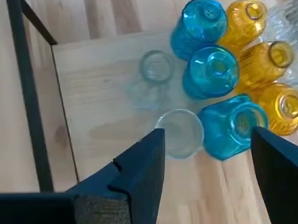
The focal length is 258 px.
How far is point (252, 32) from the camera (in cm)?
34.6
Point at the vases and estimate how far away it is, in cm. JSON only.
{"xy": [231, 87], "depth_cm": 32.2}
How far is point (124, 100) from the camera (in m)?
0.374
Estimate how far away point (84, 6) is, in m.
0.431
